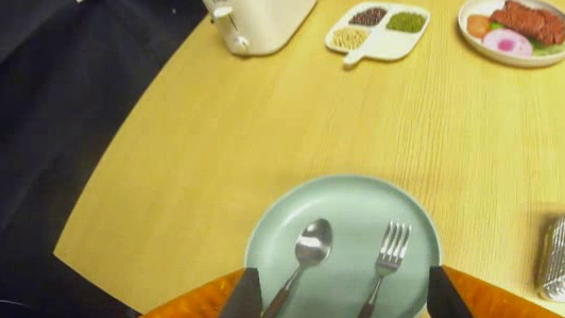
Check which of the divided white tray at (379, 30) and the wooden table at (464, 137) is farther from the camera. Answer: The divided white tray.
Estimate the distance from the camera to the cream toaster at (260, 0). Answer: 52cm.
Relative to the camera, is the fork at (371, 297) nearer than the spot at pixel (535, 40)? Answer: Yep.
Distance from the pale green plate at (347, 212) to the spot at pixel (269, 204)? Answer: 10cm.
